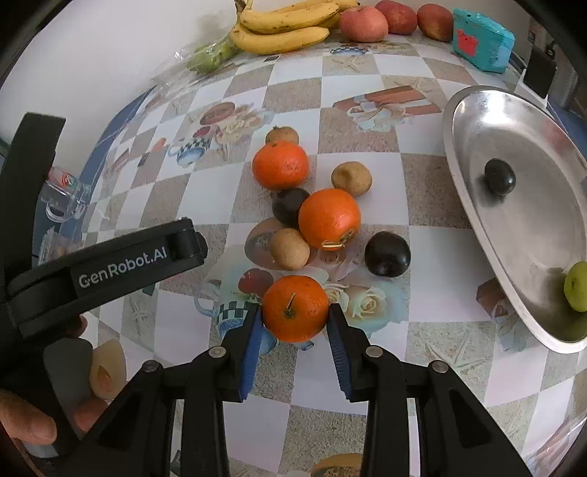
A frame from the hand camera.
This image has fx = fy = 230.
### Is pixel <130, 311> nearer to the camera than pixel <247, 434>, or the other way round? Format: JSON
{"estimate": "pixel <247, 434>"}

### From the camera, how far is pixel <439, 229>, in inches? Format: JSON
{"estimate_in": 4.9}

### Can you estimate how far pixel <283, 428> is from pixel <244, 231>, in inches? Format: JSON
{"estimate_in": 5.8}

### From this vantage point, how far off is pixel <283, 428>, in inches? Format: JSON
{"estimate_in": 4.6}

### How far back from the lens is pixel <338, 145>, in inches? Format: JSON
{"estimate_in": 6.5}

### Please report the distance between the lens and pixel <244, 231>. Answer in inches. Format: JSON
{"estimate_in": 6.6}

